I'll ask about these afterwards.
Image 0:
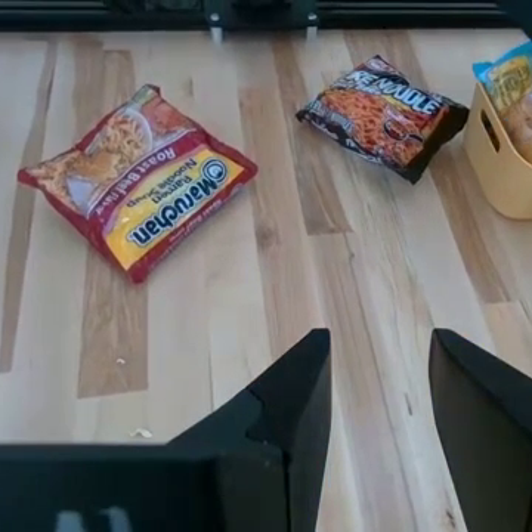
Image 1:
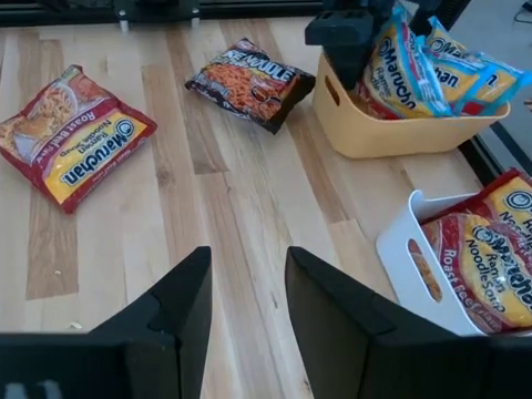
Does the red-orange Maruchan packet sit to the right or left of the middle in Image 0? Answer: Left.
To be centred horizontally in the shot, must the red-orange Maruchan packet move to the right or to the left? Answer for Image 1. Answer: Right.
